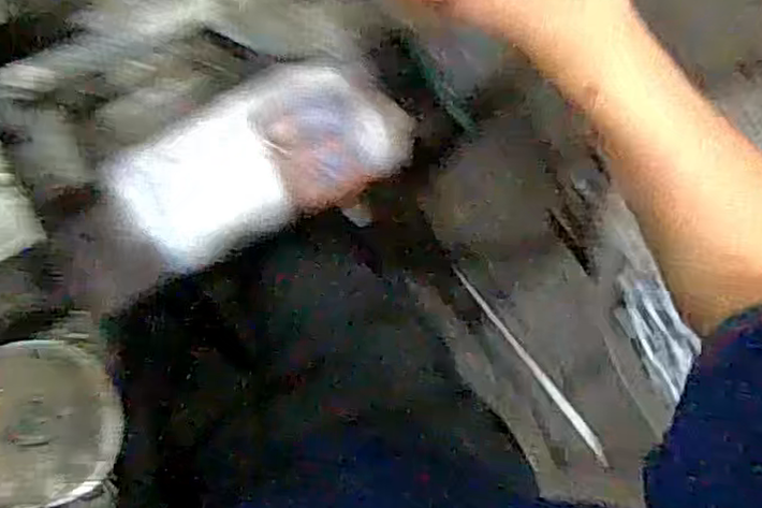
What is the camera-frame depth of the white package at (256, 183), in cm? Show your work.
Opposite edges: (114, 235), (388, 97)
Real span across the view: about 26.1 cm
Span in the image = sqrt((388 - 114)^2 + (235 - 97)^2) = 307 px
Focal length: about 690 px
Depth = focal length * real span / span in the image = 690 * 26.1 / 307 = 58.7 cm
